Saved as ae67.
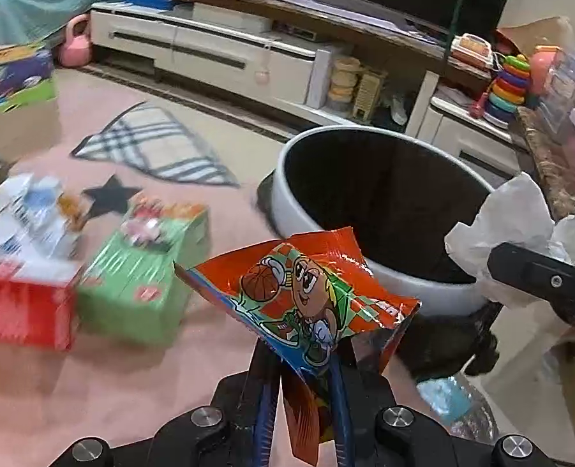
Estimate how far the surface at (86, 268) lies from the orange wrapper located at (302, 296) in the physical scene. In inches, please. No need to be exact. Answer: around 5 inches
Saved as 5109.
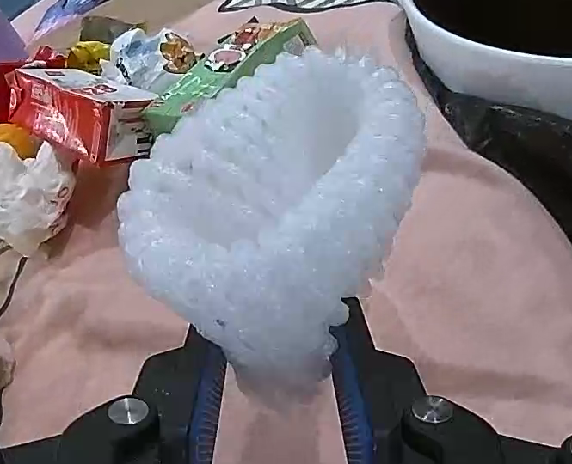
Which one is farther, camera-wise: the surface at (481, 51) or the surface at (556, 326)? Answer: the surface at (481, 51)
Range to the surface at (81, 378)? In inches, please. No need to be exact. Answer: around 8 inches
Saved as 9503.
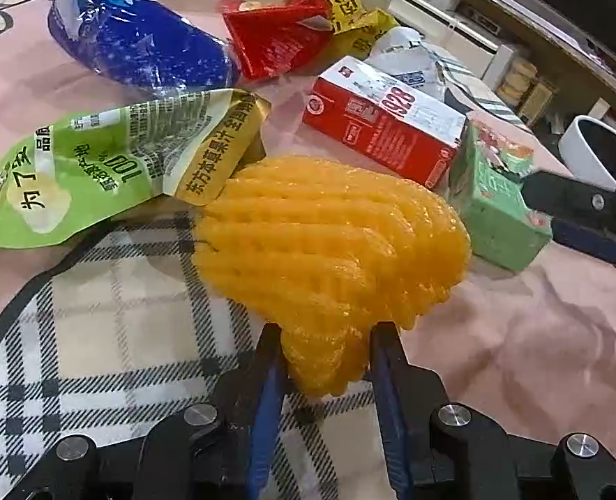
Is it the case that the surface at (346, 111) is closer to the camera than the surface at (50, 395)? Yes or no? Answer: no
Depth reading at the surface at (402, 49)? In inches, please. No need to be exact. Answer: around 10 inches
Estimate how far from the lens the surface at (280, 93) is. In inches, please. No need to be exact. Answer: around 9 inches
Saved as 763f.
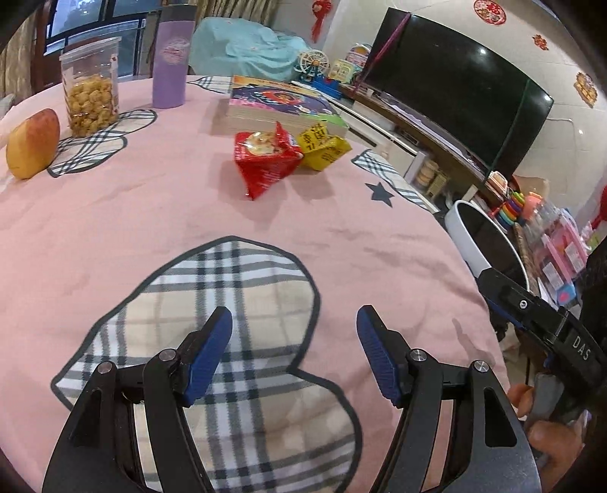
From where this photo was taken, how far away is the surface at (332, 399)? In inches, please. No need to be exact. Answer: around 5 inches
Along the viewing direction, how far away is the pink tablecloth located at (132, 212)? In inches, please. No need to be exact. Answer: around 6 inches
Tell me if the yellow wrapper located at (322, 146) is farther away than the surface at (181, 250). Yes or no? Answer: yes
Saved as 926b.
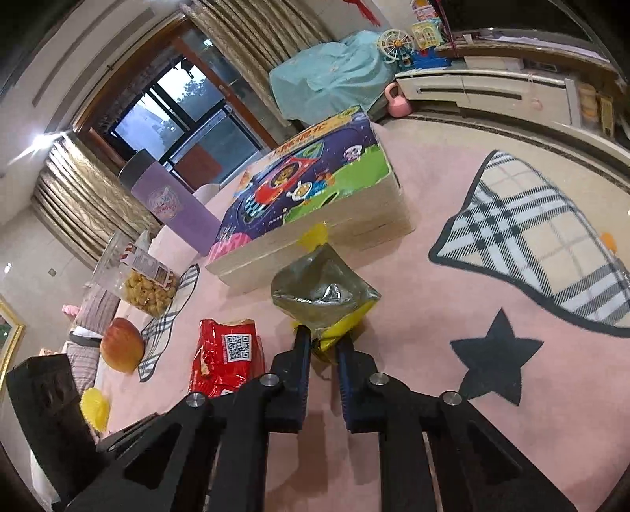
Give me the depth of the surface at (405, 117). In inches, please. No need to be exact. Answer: around 53 inches
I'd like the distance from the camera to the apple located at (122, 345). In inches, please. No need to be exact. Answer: around 11 inches
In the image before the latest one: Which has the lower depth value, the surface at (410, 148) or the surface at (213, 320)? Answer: the surface at (213, 320)
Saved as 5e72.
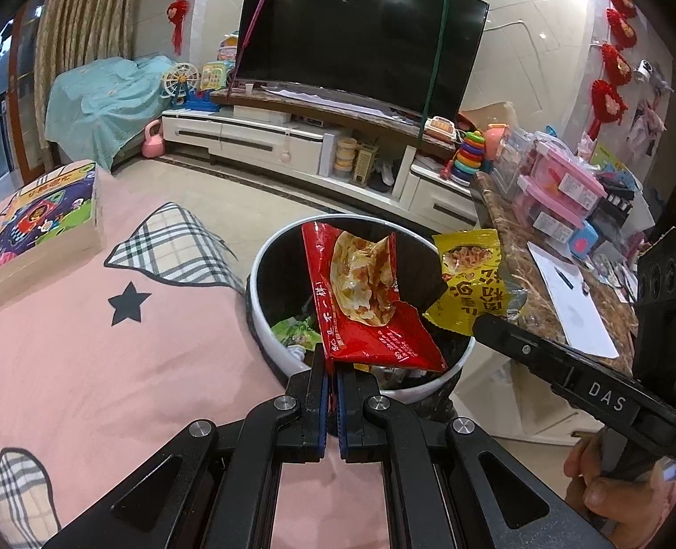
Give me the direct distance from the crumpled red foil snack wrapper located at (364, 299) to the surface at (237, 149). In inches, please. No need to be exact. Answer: around 55 inches
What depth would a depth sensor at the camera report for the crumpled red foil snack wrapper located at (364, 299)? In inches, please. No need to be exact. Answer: around 4 inches
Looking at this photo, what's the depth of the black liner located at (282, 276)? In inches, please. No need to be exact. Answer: around 10 inches
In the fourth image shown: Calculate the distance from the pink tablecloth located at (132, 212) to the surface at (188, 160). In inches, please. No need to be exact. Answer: around 4 inches
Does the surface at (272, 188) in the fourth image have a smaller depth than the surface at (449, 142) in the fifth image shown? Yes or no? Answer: yes
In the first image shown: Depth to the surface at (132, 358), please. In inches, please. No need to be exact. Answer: around 7 inches
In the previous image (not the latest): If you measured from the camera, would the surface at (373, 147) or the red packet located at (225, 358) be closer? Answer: the red packet located at (225, 358)
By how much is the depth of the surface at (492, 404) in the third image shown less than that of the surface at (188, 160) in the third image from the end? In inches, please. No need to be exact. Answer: 3 inches
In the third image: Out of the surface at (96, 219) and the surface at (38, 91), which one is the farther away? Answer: the surface at (38, 91)
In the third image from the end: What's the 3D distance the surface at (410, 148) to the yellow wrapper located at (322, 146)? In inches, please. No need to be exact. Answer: around 47 inches
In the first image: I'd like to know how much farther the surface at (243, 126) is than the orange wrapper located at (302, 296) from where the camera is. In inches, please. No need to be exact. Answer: around 49 inches
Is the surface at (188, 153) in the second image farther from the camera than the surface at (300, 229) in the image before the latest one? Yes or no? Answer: no
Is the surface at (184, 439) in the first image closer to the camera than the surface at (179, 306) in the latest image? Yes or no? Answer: yes
